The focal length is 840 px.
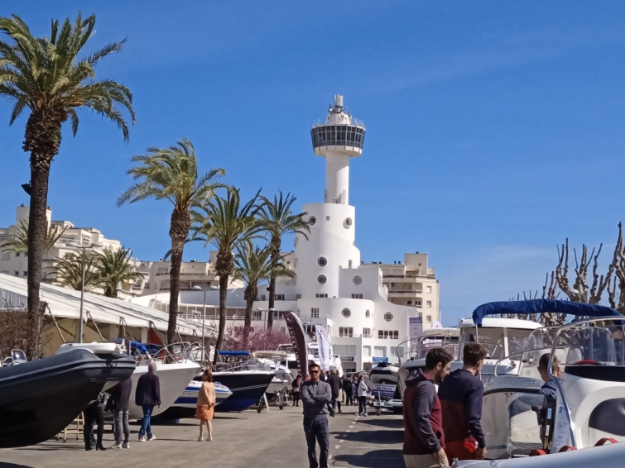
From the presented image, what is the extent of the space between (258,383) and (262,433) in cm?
724

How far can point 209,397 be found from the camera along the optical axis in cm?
1951

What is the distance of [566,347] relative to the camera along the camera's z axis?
1081 centimetres

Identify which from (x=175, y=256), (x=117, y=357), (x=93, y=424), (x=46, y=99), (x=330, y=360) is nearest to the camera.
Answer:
(x=117, y=357)

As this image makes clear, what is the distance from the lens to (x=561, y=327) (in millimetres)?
10323

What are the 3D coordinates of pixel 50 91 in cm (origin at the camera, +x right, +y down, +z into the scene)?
(-778, -423, 2489)

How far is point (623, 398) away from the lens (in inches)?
350

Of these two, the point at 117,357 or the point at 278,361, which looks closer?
the point at 117,357

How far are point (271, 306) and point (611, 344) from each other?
53.8 m

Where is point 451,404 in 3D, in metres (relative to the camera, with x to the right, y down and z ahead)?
(1.31, 1.61, 7.91)

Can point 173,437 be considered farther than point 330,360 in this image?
No

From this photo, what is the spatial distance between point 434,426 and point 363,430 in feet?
53.8

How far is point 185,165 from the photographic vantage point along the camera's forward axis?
123 ft

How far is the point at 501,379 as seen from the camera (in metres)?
10.9

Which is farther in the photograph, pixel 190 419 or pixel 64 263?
pixel 64 263

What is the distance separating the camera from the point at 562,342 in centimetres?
1089

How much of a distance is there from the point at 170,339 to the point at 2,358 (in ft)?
35.7

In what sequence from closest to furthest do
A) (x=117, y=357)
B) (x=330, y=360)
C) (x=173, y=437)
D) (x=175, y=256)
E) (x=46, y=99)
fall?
(x=117, y=357) < (x=173, y=437) < (x=46, y=99) < (x=175, y=256) < (x=330, y=360)

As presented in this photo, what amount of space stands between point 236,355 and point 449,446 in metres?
30.5

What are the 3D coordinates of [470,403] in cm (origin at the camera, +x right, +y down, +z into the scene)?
(145, 156, 775)

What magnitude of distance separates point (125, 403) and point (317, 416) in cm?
609

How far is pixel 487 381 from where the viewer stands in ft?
39.6

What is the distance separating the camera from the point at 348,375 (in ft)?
192
